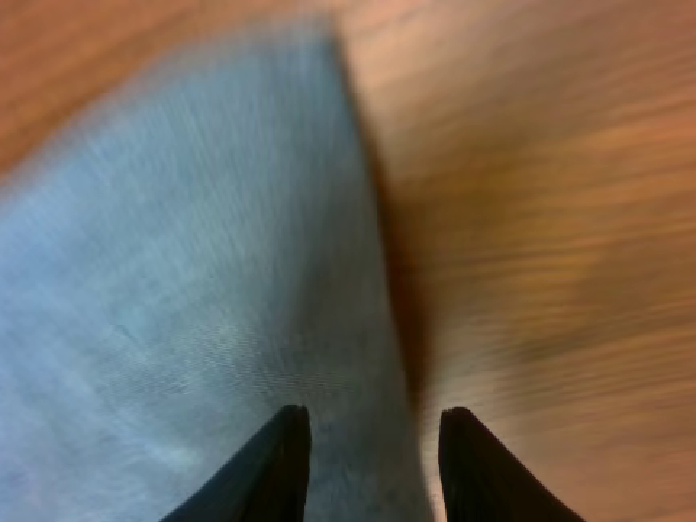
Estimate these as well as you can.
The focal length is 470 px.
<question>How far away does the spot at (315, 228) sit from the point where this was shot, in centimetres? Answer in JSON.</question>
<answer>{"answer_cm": 17.2}</answer>
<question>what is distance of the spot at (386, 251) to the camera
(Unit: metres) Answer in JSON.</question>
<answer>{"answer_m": 0.174}</answer>
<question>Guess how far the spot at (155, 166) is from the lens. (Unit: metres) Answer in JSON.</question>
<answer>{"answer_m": 0.176}</answer>
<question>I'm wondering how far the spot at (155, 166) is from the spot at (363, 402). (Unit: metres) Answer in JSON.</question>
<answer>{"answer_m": 0.120}</answer>
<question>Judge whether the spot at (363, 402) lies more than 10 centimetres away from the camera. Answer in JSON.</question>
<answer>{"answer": true}</answer>
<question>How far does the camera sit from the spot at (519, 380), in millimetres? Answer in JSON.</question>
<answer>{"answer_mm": 181}</answer>
